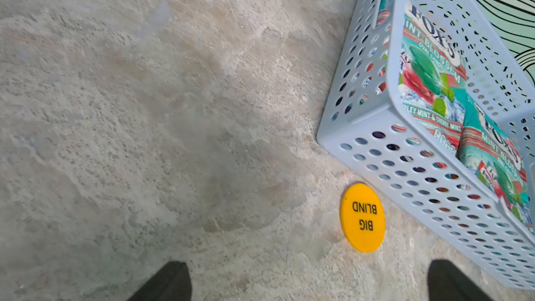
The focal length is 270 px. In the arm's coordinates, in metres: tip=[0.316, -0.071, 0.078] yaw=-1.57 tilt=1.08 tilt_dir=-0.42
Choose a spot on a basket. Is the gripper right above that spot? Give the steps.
Basket: at (371, 135)
Where the gripper would land: (224, 271)
Gap right in the picture ≈ 0.070 m
Gap up in the picture ≈ 0.074 m
Picture right, in the arm's axes = (cos(yaw), sin(yaw)) = (cos(-1.57), sin(-1.57)) = (0.001, -1.000)
Picture up, in the arm's axes = (-sin(yaw), cos(yaw)) = (1.000, 0.001)
Move = gap right × picture right + gap up × picture up = 0.070 × (0.001, -1.000) + 0.074 × (1.000, 0.001) = (0.074, -0.070) m
Goal = tip + move = (0.316, -0.071) + (0.074, -0.070) = (0.390, -0.141) m
Distance to move = √(0.074² + (-0.070)²) = 0.102 m
Lined up (within 0.02 m)? 0.102 ≥ 0.02, so no
